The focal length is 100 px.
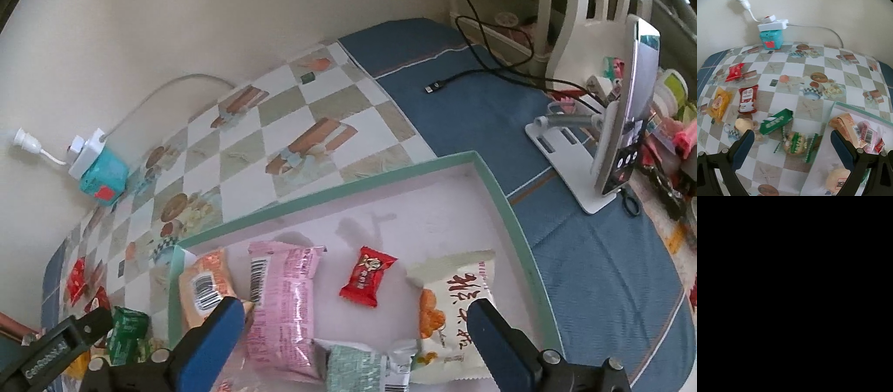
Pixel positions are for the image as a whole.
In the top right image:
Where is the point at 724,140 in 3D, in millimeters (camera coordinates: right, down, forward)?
(-196, 117, 195)

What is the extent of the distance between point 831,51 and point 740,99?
0.370 metres

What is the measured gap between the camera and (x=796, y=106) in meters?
0.237

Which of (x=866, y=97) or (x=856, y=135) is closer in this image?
(x=856, y=135)

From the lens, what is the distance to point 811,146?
178mm

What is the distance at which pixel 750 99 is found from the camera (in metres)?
0.225

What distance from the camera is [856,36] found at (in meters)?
0.286

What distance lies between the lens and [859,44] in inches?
12.24

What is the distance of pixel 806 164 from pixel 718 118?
0.280m

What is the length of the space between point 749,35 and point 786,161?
53.2 cm

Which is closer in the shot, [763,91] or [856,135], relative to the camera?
[856,135]

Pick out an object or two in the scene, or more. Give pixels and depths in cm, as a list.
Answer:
- round pale bun (743, 124): 18.9 cm

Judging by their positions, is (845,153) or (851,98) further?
(851,98)

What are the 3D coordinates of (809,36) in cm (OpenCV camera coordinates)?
(6.5, -26.6, 34.8)

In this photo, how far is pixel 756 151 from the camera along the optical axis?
0.186m

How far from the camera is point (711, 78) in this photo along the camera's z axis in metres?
0.324

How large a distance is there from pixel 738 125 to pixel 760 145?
2.73 inches

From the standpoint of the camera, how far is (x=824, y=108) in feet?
0.752
